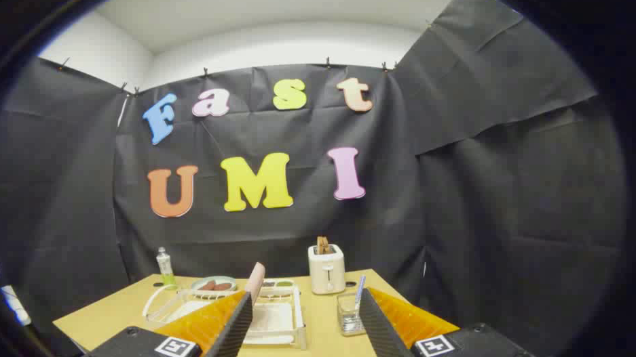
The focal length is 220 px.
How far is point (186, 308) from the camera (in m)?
0.545
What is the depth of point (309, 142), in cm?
110.1
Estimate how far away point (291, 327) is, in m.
0.491
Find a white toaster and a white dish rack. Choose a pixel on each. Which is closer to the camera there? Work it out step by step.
White toaster: at (326, 269), depth ≈ 71.3 cm
White dish rack: at (274, 321), depth ≈ 52.8 cm
Compare the depths: 52.8 < 71.3
Answer: white dish rack
